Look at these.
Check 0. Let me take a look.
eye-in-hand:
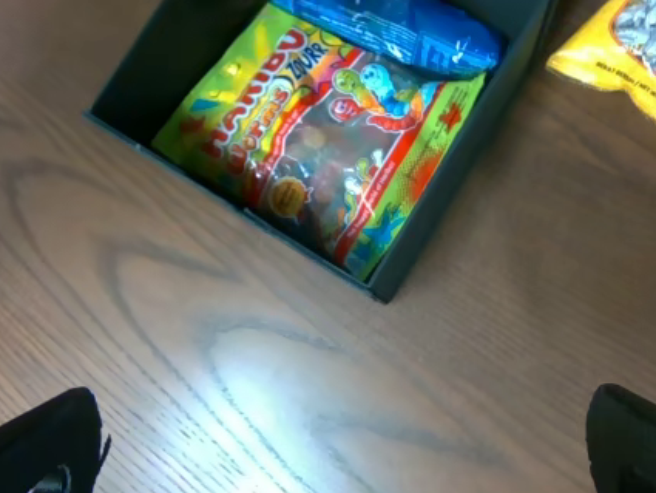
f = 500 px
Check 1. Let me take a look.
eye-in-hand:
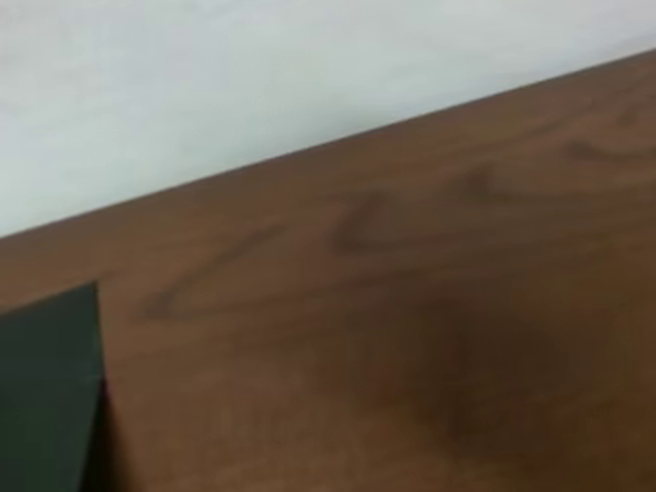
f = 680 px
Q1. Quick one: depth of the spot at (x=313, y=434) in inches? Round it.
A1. 15

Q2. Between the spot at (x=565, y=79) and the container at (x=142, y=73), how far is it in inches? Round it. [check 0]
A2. 10

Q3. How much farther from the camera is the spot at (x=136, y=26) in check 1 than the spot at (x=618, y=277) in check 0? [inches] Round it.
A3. 6

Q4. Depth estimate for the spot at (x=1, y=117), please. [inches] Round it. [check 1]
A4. 18

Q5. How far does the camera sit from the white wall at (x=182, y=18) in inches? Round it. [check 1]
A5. 18

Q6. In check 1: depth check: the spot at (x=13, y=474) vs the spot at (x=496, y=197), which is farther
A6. spot at (x=496, y=197)

